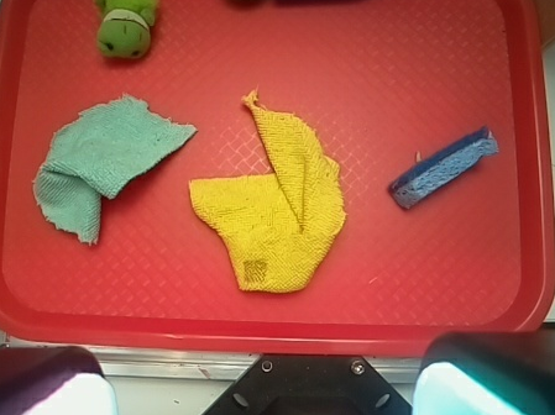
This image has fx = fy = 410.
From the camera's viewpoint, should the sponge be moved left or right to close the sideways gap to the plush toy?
Left
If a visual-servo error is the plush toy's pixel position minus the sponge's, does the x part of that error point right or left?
Left
